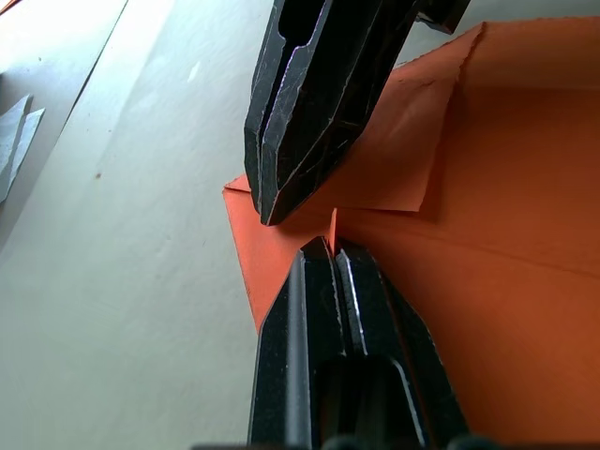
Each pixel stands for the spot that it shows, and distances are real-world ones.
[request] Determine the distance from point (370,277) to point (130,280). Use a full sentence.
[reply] A string stretched from point (370,277) to point (130,280) would measure 10.9 cm.
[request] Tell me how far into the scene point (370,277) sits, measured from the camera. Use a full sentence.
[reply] In camera coordinates, point (370,277) has a depth of 7.5 cm.
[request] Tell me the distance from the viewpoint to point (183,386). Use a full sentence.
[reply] Point (183,386) lies at roughly 11.5 cm from the camera.
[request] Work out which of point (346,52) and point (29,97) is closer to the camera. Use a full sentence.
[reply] Between point (29,97) and point (346,52), the nearer to the camera turns out to be point (346,52).
